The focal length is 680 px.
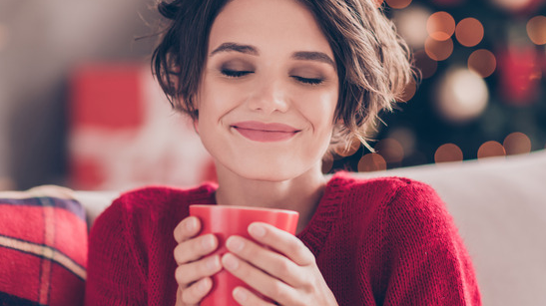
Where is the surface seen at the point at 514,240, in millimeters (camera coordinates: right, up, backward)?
(425, -155, -1183)

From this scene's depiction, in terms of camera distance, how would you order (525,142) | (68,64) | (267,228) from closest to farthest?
(267,228) < (525,142) < (68,64)

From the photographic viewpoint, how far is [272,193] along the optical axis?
934 millimetres

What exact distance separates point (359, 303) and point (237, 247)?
280mm

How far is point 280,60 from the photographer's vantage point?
32.6 inches

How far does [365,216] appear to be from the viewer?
90 centimetres

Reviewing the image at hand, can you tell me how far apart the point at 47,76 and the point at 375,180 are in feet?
9.38

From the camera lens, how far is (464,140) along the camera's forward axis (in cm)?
292

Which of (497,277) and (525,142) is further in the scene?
(525,142)

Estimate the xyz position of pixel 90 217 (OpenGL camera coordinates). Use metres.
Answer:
(-0.29, -0.10, -1.11)

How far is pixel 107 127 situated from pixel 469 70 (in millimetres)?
1633

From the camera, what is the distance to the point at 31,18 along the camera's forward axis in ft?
11.1

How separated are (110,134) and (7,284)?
2299mm

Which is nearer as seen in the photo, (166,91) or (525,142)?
(166,91)

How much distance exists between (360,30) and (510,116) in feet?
7.43

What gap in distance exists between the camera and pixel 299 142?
840 mm

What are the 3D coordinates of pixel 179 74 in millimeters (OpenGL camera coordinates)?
(-133, 112, -973)

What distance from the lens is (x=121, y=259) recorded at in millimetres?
943

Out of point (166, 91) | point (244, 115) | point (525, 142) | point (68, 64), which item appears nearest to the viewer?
point (244, 115)

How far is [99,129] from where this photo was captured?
10.3 feet

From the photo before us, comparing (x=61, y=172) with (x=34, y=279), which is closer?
(x=34, y=279)

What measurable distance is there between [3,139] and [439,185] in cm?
271

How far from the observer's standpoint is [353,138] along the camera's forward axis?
103 cm
